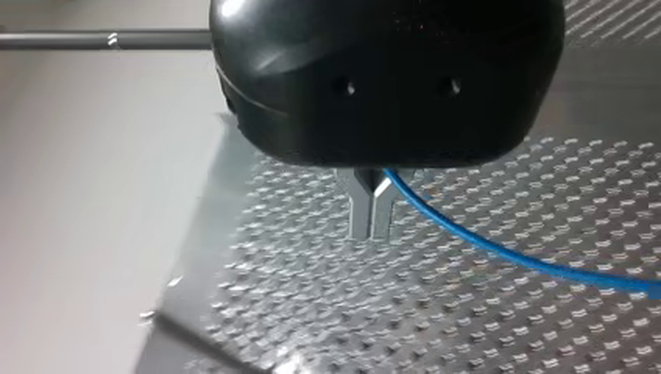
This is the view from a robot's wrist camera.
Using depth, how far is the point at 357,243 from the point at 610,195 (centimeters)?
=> 21.2
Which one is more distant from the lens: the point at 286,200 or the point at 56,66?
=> point at 56,66
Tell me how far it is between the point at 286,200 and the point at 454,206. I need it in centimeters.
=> 15.7
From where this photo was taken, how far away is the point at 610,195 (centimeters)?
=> 39.2
